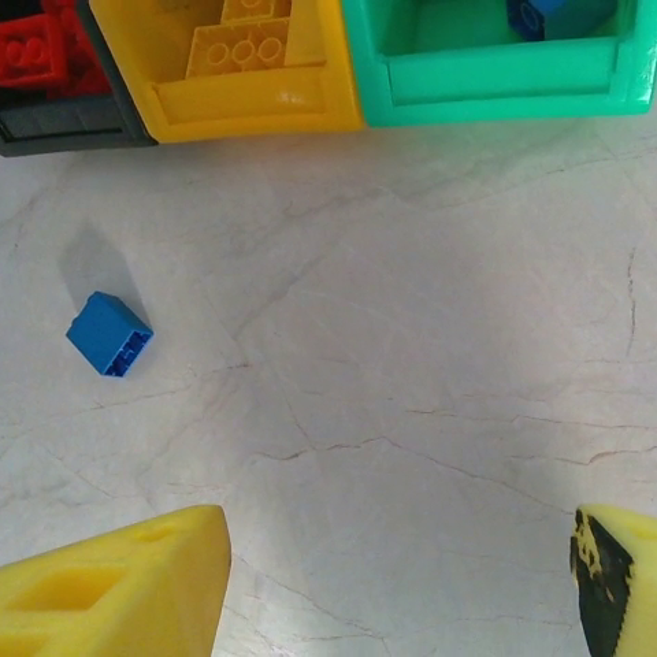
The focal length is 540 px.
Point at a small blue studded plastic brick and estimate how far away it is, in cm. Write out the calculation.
Location: (106, 331)
Opposite edges: (82, 311), (134, 359)
Apparent span = √((134 − 82)² + (359 − 311)²) = 71 px
Physical span ≈ 4.0 cm
Distance from the camera = focal length × physical span / apparent span = 540 × 4.0 / 71 = 30.4 cm
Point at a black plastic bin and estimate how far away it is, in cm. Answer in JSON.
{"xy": [21, 123], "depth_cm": 30.9}
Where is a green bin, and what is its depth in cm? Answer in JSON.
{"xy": [434, 60], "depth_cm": 22.0}
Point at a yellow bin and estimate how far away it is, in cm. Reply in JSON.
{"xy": [185, 44], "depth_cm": 28.7}
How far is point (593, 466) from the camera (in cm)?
21.9
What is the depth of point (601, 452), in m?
0.22
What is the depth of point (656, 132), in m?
0.23
